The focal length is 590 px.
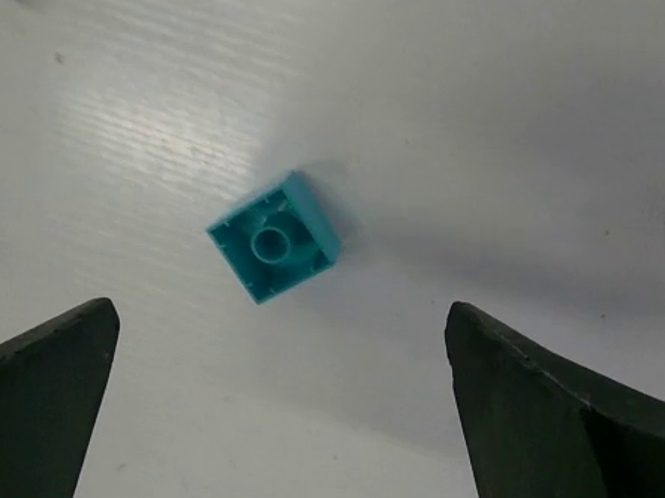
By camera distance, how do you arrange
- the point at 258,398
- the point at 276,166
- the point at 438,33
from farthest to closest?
1. the point at 258,398
2. the point at 276,166
3. the point at 438,33

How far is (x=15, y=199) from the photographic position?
0.217 meters

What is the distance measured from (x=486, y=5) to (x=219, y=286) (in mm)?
130

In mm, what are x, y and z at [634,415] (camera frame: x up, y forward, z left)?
(-22, 81, -41)

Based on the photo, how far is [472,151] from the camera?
0.623 ft

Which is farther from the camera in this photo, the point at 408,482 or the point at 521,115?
the point at 408,482

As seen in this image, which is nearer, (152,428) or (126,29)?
(126,29)

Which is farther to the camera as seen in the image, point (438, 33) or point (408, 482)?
point (408, 482)

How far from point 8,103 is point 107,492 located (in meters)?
0.177

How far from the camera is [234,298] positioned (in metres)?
0.220

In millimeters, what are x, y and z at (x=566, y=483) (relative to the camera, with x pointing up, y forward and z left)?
(-33, 84, -33)

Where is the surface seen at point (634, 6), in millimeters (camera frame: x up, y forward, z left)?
(69, 170, -85)

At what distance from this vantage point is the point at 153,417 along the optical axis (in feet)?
0.808

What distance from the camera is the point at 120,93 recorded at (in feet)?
0.648

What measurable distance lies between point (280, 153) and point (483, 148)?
0.066m

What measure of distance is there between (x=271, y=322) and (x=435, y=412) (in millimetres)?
71

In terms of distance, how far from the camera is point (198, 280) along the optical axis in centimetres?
21.9

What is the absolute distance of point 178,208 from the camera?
8.27 inches

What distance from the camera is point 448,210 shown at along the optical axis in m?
0.198

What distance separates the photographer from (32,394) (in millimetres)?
104

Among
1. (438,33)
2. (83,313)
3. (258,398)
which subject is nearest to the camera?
(83,313)

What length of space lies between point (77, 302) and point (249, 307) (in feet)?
0.236

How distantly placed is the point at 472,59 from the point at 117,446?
0.213 meters
